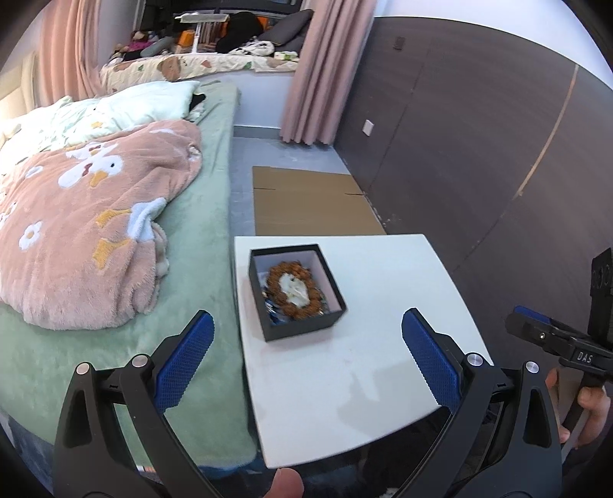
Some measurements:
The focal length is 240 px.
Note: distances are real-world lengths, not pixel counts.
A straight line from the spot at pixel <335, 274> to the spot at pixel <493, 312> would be 66.6cm long.
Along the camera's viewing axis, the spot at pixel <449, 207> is 82.8cm out.
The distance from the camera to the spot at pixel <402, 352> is 32.6cm.
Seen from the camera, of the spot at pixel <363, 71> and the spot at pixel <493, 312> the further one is the spot at pixel <363, 71>.
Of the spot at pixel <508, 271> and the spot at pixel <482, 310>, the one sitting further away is the spot at pixel <482, 310>.
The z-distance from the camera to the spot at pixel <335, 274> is 40.5cm.
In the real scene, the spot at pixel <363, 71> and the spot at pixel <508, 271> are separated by 153.4cm, point to point.
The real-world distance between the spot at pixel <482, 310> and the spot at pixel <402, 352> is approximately 59.4cm.
